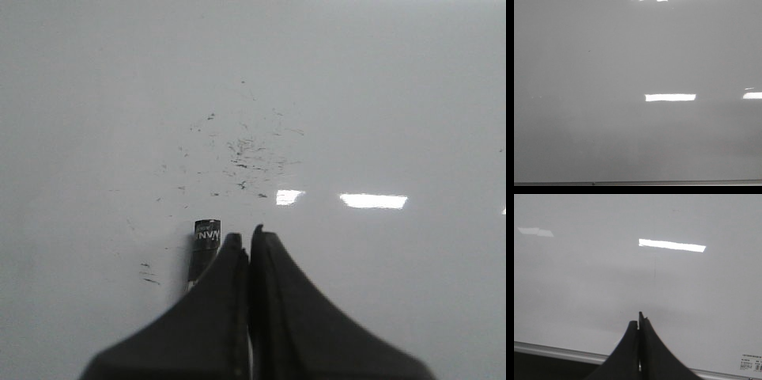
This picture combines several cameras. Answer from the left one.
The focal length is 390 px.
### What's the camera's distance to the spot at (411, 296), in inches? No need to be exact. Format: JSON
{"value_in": 13}

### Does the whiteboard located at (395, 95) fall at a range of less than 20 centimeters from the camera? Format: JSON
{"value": false}

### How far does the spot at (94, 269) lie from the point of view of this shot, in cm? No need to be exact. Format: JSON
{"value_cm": 33}

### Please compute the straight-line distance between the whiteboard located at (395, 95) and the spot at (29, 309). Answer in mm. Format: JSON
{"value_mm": 364}

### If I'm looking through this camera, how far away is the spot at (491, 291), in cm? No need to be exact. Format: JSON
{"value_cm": 32}

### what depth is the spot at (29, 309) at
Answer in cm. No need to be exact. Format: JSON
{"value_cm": 33}

